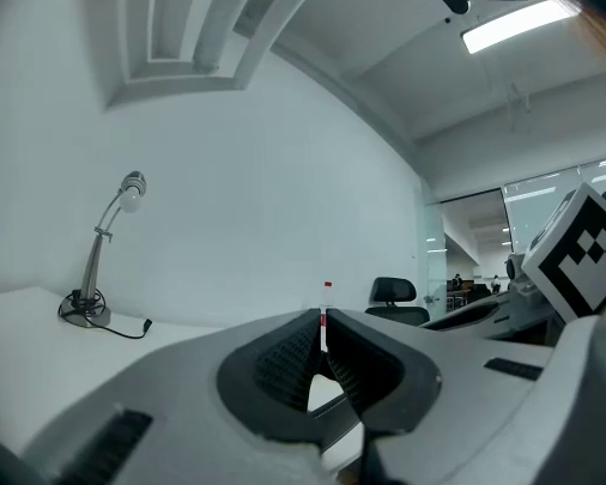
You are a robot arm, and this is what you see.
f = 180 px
**Question:** Depth of the spot at (x=173, y=241) from the viewer, in meters?
**Answer:** around 0.59 m

**Question:** Of the two, the spot at (x=412, y=159) and the spot at (x=393, y=260), which is closest to the camera?
**Answer:** the spot at (x=393, y=260)

**Question:** What distance separates the spot at (x=259, y=225) from the camera, in meters?
**Answer:** around 0.79 m

**Question:** Estimate the camera's range to the spot at (x=395, y=66). Measure in meters.
**Answer:** around 1.41 m

**Question:** Guess how far the spot at (x=417, y=313) is from the lens. Measure in meters.
**Answer:** around 1.18 m

**Question:** Kindly provide the distance between the spot at (x=173, y=241) and the spot at (x=395, y=66). Measure in meters.
**Answer:** around 2.76 m

**Question:** Need depth of the spot at (x=452, y=125) from the camera. Measure in meters.
**Answer:** around 1.89 m

